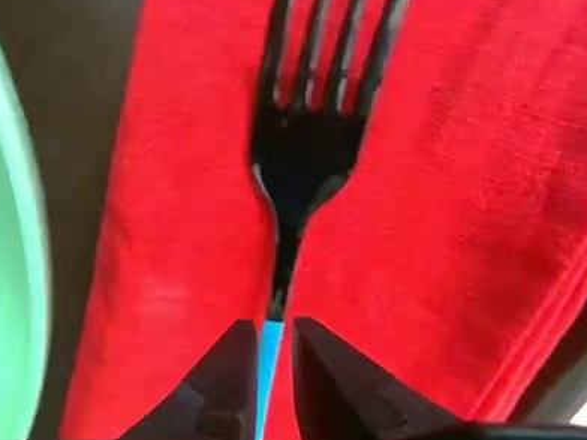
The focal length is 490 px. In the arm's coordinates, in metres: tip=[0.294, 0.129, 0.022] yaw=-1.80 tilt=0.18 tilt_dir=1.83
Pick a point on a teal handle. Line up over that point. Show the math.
Teal handle: at (270, 341)
Spot straight below the gripper: (277, 295)
Error right in the picture ≈ -0.001 m
Error up in the picture ≈ -0.012 m
Picture right, in the arm's axes = (cos(yaw), sin(yaw)) = (cos(-1.80), sin(-1.80)) = (-0.227, -0.974)
Picture up, in the arm's axes = (-sin(yaw), cos(yaw)) = (0.974, -0.227)
Move = error right × picture right + error up × picture up = -0.001 × (-0.227, -0.974) + (-0.012) × (0.974, -0.227) = (-0.011, 0.004) m
Target = tip + move = (0.294, 0.129) + (-0.011, 0.004) = (0.283, 0.133) m
Distance to move = √((-0.011)² + 0.004²) = 0.012 m
Lined up before moving (within 0.02 m)? 0.012 < 0.02, so yes
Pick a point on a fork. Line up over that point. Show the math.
Fork: at (307, 132)
Spot straight below the gripper: (277, 295)
Error right in the picture ≈ 0.005 m
Error up in the picture ≈ 0.041 m
Picture right, in the arm's axes = (cos(yaw), sin(yaw)) = (cos(-1.80), sin(-1.80)) = (-0.227, -0.974)
Picture up, in the arm's axes = (-sin(yaw), cos(yaw)) = (0.974, -0.227)
Move = error right × picture right + error up × picture up = 0.005 × (-0.227, -0.974) + 0.041 × (0.974, -0.227) = (0.039, -0.014) m
Target = tip + move = (0.294, 0.129) + (0.039, -0.014) = (0.333, 0.115) m
Distance to move = √(0.039² + (-0.014)²) = 0.041 m
Lined up before moving (within 0.02 m)? 0.041 ≥ 0.02, so no
